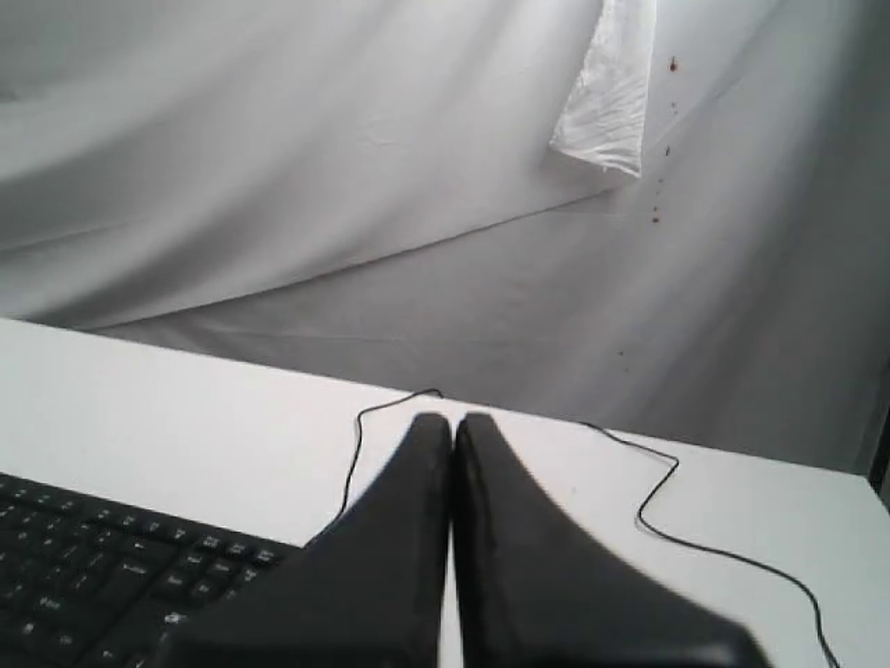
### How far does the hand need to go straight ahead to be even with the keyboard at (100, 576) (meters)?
Around 0.227m forward.

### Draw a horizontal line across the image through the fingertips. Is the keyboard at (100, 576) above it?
No.

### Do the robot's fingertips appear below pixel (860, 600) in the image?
No.

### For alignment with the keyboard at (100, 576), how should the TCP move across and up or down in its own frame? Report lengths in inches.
It's 7.9in left and 8.5in down.

